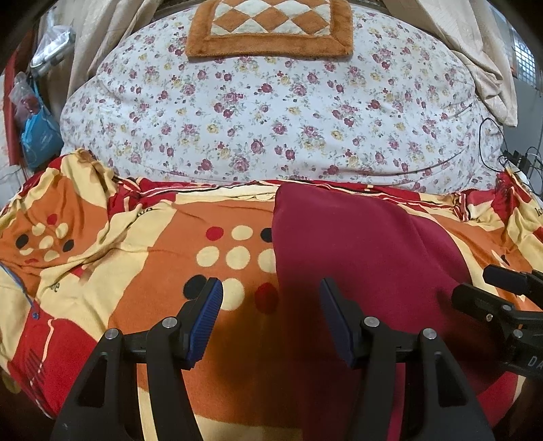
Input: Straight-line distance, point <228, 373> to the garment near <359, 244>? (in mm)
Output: 149 mm
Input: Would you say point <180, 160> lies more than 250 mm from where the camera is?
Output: Yes
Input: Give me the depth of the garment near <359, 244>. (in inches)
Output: 6.3 in
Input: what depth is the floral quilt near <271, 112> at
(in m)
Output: 0.391 m
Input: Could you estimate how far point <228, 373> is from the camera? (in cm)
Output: 13.4 cm
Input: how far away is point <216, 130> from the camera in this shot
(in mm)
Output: 394 mm
